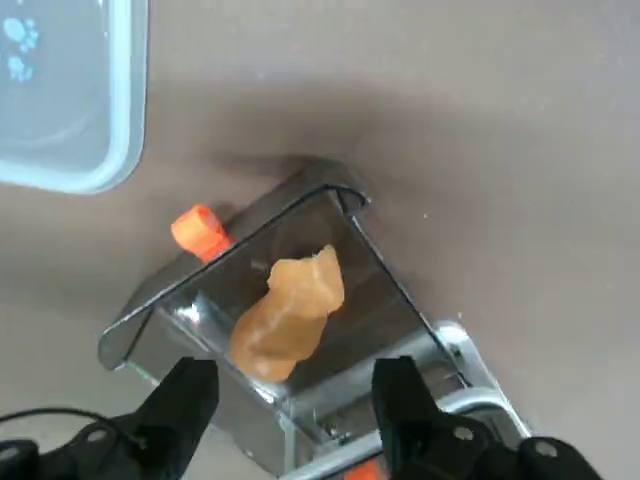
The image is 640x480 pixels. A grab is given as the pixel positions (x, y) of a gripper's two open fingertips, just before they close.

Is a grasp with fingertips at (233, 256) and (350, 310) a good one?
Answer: Yes

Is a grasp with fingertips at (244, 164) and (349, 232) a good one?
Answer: No

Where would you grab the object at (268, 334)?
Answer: [[241, 267], [339, 313]]

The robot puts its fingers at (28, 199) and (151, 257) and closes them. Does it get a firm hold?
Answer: No

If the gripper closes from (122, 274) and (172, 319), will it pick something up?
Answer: Yes

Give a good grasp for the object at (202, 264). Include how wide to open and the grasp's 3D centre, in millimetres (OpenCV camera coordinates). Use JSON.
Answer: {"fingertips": [[161, 239], [206, 278]], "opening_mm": 27, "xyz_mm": [-64, 7, 179]}

